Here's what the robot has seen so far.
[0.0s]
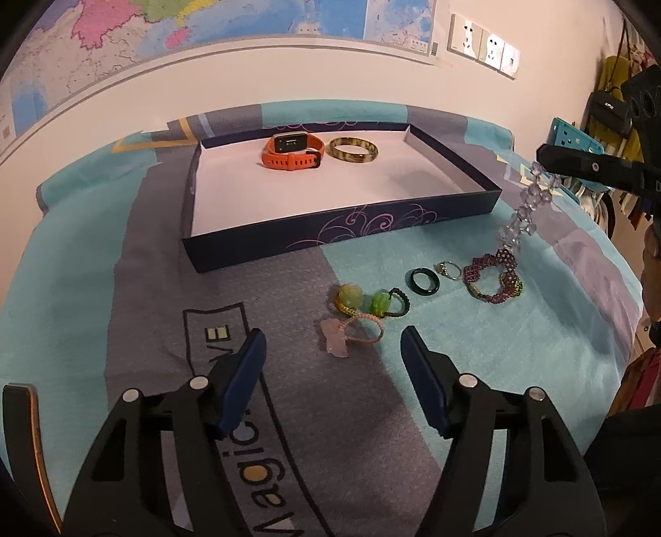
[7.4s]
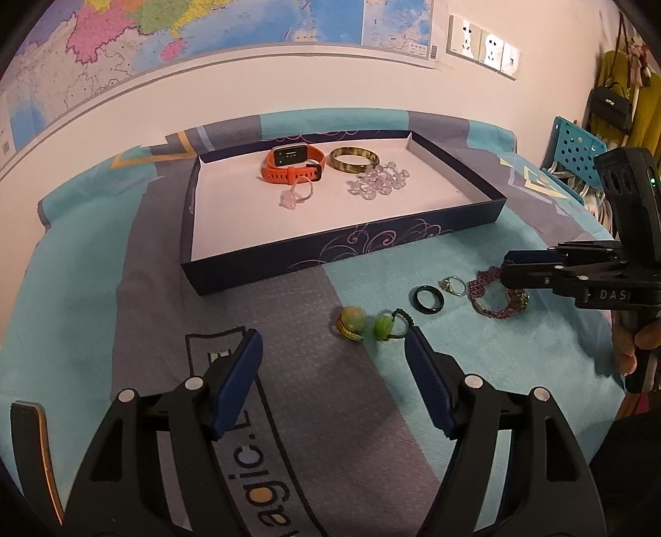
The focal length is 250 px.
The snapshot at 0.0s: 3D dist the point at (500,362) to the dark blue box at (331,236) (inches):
5.8
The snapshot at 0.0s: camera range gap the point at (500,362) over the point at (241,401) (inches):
2.1
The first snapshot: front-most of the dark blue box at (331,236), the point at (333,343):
point at (333,343)
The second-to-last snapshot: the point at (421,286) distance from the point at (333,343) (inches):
2.9
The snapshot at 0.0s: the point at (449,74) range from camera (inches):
14.0
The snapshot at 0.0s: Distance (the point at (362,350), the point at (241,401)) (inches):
3.0
